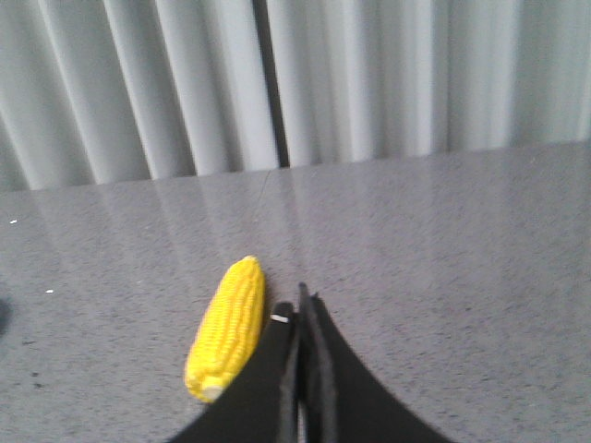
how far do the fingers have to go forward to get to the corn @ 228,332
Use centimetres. Measured along the approach axis, the fingertips are short of the corn @ 228,332 by 20.0 cm.
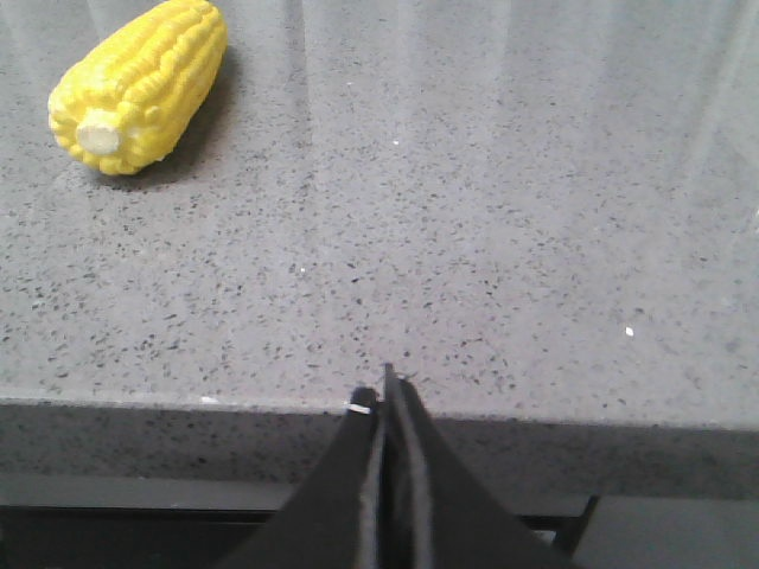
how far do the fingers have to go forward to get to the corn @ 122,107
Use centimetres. Measured along the approach axis, the fingertips are short of the corn @ 122,107 by 13.9 cm.
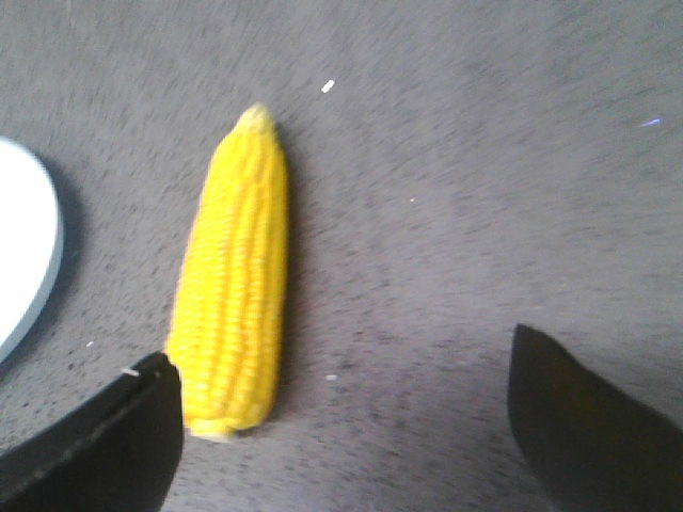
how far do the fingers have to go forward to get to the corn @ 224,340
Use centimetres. Measured along the approach axis, the fingertips are short of the corn @ 224,340 by 10.0 cm.
